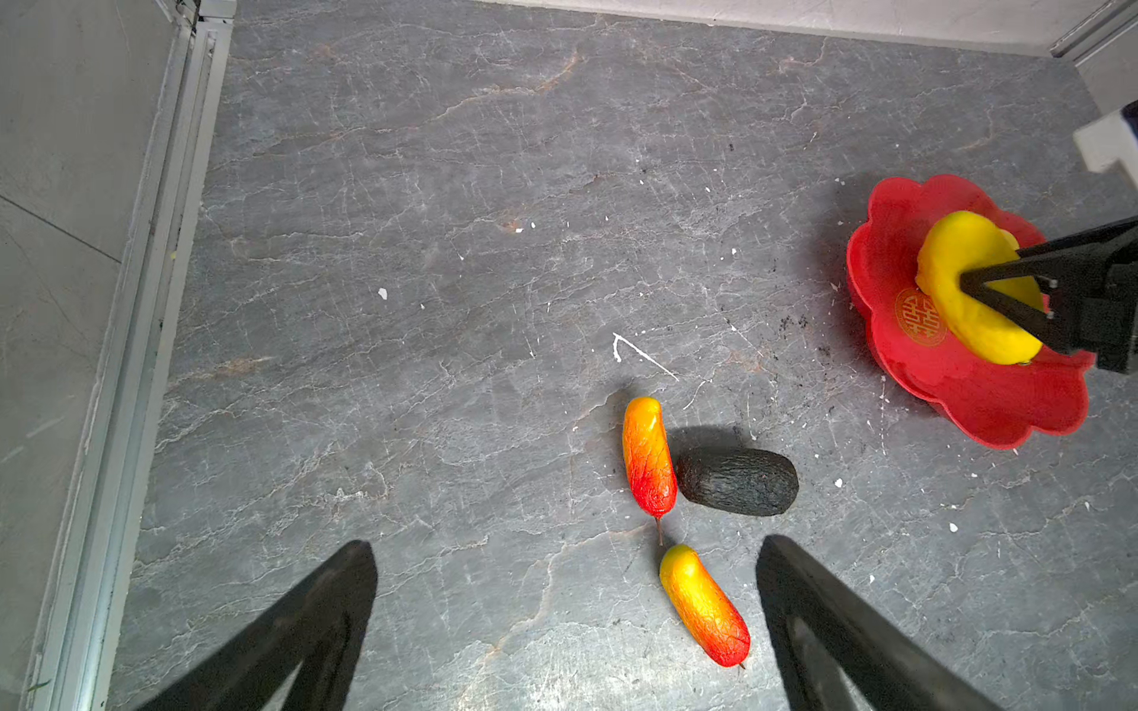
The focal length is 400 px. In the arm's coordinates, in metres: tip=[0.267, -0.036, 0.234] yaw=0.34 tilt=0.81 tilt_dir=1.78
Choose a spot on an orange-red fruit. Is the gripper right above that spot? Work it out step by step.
Orange-red fruit: at (654, 487)
Spot straight below the gripper: (526, 518)
Error right in the image ~ 0.092 m
Error up in the image ~ 0.020 m
Image right, in the arm's axes = (cos(yaw), sin(yaw)) = (cos(0.34), sin(0.34)) = (0.943, 0.333)
Image up, in the arm's axes = (-sin(yaw), cos(yaw)) = (-0.333, 0.943)
Move = error right * image right + error up * image up = 0.092 * (0.943, 0.333) + 0.020 * (-0.333, 0.943) = (0.080, 0.049) m
Goal = tip + move = (0.267, -0.036) + (0.080, 0.049) = (0.347, 0.013) m
Distance to move = sqrt(0.080**2 + 0.049**2) = 0.094 m
Lined up (within 0.02 m)? 0.094 >= 0.02, so no
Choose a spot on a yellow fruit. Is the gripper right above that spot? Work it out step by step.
Yellow fruit: at (966, 243)
Spot straight below the gripper: (526, 518)
Error right in the image ~ 0.349 m
Error up in the image ~ 0.192 m
Image right, in the arm's axes = (cos(yaw), sin(yaw)) = (cos(0.34), sin(0.34)) = (0.943, 0.333)
Image up, in the arm's axes = (-sin(yaw), cos(yaw)) = (-0.333, 0.943)
Move = error right * image right + error up * image up = 0.349 * (0.943, 0.333) + 0.192 * (-0.333, 0.943) = (0.265, 0.297) m
Goal = tip + move = (0.267, -0.036) + (0.265, 0.297) = (0.532, 0.261) m
Distance to move = sqrt(0.265**2 + 0.297**2) = 0.398 m
Lined up (within 0.02 m)? 0.398 >= 0.02, so no
